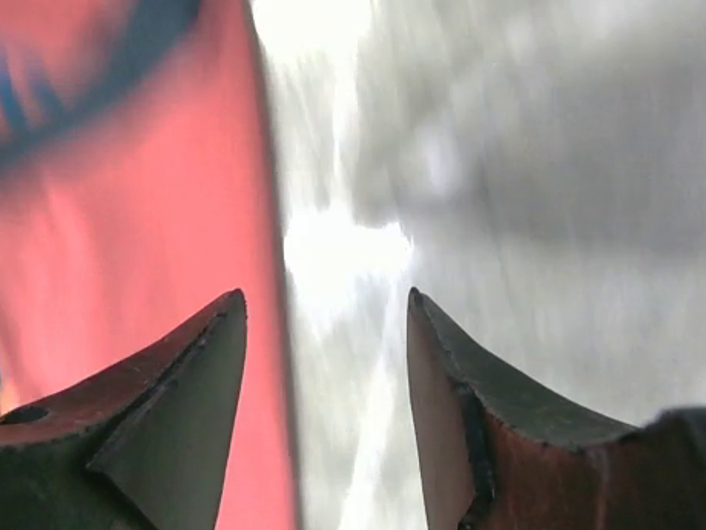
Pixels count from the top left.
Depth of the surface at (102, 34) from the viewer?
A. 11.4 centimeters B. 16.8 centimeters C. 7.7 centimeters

B

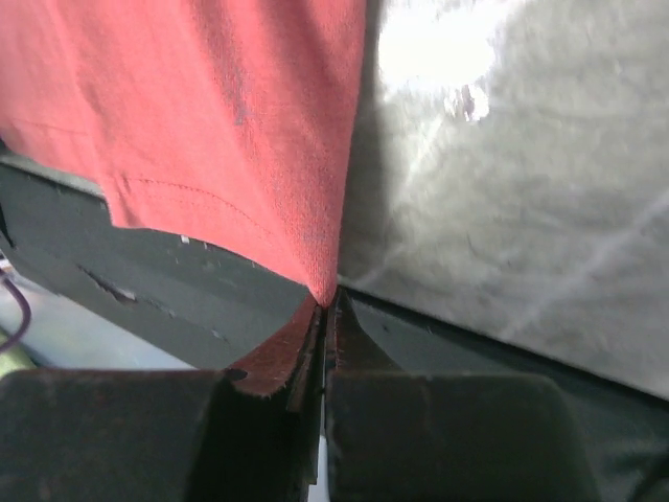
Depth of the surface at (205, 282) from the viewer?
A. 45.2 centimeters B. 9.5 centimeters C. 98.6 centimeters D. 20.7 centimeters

D

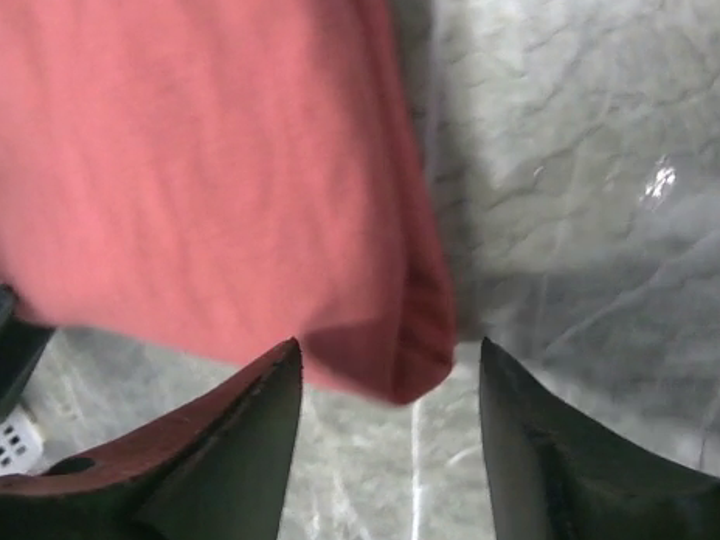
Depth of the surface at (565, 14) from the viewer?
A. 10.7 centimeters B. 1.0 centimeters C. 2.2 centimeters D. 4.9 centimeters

A

